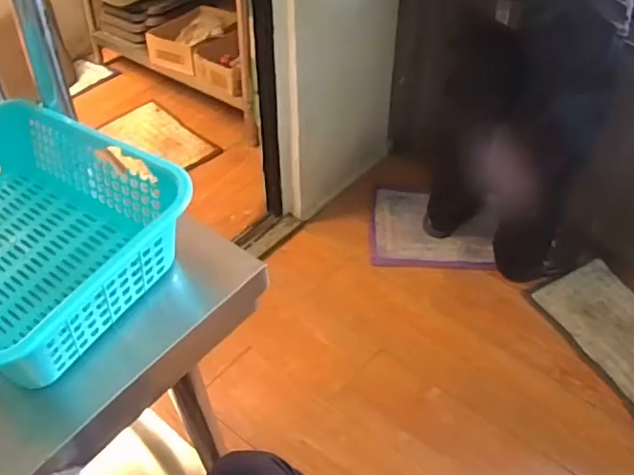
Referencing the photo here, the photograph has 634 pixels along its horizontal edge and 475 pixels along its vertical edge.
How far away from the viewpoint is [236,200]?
1835 millimetres

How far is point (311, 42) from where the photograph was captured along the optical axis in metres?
1.337

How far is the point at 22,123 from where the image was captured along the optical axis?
64.3 centimetres

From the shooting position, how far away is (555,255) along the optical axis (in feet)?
5.192

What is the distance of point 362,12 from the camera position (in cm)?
141.7

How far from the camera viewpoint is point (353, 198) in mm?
1883

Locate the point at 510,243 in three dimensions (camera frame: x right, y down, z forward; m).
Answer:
(0.538, 0.012, 1.576)

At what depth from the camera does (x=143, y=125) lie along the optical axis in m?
2.162

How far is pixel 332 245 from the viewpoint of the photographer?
1714 millimetres

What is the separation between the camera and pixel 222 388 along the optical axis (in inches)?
54.41
